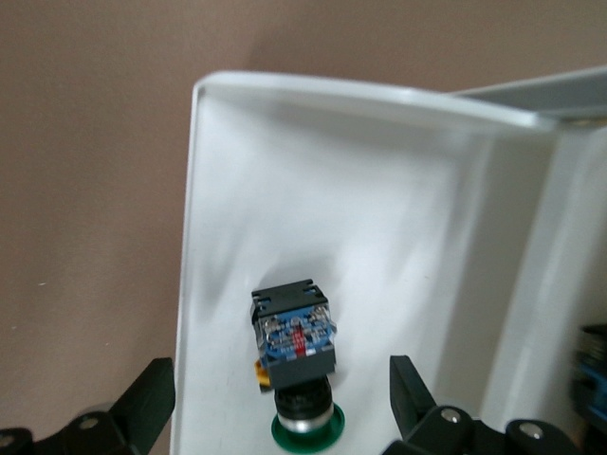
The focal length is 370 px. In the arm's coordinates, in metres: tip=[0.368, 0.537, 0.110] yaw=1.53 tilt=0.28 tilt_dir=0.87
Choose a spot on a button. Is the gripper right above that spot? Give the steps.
Button: pixel (295, 355)
Going straight down, the gripper lands at: (279, 355)
Gap right in the picture ≈ 0.008 m
Gap up in the picture ≈ -0.002 m
Picture right, in the arm's axes = (cos(yaw), sin(yaw)) = (cos(1.53), sin(1.53)) = (0.041, 0.999)
Picture up, in the arm's axes = (-sin(yaw), cos(yaw)) = (-0.999, 0.041)
Move = gap right × picture right + gap up × picture up = 0.008 × (0.041, 0.999) + (-0.002) × (-0.999, 0.041) = (0.002, 0.008) m
New position = tip + move = (0.368, 0.537) + (0.002, 0.008) = (0.370, 0.545) m
Distance to move = √(0.002² + 0.008²) = 0.008 m
Lined up (within 0.02 m)? 0.008 < 0.02, so yes
